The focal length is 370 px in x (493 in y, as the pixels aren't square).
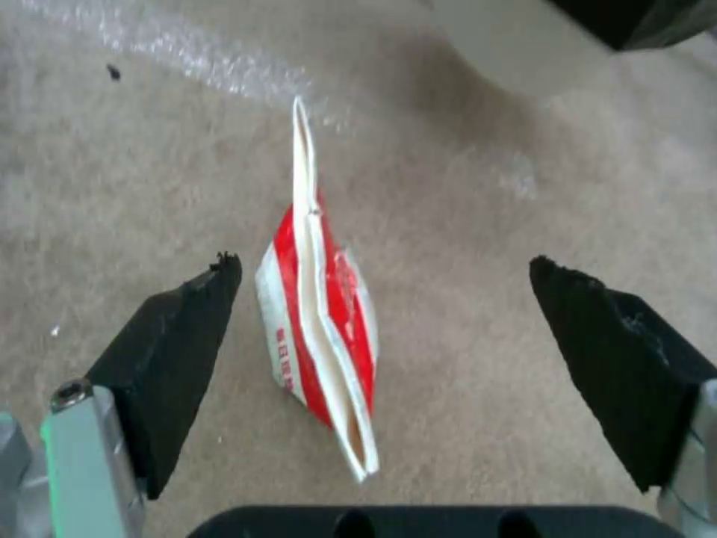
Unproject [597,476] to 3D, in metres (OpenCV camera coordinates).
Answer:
(0.194, 0.126, 0.293)

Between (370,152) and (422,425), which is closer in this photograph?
(422,425)

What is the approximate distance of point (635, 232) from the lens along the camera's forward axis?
1.329 feet

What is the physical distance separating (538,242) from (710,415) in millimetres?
308

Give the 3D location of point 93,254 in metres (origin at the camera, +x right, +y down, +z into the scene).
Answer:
(-0.170, -0.007, 0.231)

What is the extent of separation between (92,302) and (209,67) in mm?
167

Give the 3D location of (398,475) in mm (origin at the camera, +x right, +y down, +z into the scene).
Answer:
(27, 105, 246)

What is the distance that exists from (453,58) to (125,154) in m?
0.324

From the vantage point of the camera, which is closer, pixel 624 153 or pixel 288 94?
pixel 288 94

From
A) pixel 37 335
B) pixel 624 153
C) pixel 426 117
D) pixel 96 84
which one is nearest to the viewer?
pixel 37 335

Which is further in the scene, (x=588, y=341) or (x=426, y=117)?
(x=426, y=117)

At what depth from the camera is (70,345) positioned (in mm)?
212

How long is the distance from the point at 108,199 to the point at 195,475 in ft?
0.492

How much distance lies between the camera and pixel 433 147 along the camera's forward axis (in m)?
0.349

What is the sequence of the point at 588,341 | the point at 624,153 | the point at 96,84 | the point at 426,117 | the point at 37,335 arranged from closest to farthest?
1. the point at 588,341
2. the point at 37,335
3. the point at 96,84
4. the point at 426,117
5. the point at 624,153

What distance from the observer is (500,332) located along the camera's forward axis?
1.008 feet

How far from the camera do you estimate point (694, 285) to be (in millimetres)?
407

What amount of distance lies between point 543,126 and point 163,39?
38.8 centimetres

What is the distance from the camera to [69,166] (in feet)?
0.798

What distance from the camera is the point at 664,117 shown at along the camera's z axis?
499mm

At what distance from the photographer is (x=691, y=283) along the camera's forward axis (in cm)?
40.7

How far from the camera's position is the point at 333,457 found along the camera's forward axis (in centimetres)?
23.7

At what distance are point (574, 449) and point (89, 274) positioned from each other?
36.9 centimetres
